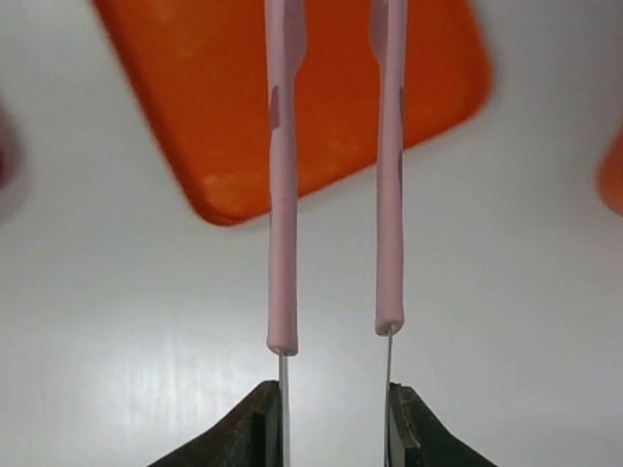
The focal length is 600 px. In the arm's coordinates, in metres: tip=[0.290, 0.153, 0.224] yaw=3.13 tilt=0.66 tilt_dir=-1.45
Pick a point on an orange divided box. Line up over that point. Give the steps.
Orange divided box: at (188, 33)
Where the gripper would land: (390, 274)
Offset right in the image ≈ -0.115 m
Offset up in the image ≈ 0.136 m
Image right, in the arm's axes = (cos(yaw), sin(yaw)) = (cos(3.13), sin(3.13)) = (-1.000, 0.012)
Image up, in the arm's axes = (-sin(yaw), cos(yaw)) = (-0.012, -1.000)
Move = offset right × image right + offset up × image up = -0.115 × (-1.000, 0.012) + 0.136 × (-0.012, -1.000) = (0.113, -0.137) m
New position = tip + move = (0.290, 0.153) + (0.113, -0.137) = (0.403, 0.016) m
Length of the move = √(0.113² + (-0.137)²) = 0.178 m
Lined up before the move (within 0.02 m)? 0.178 ≥ 0.02, so no
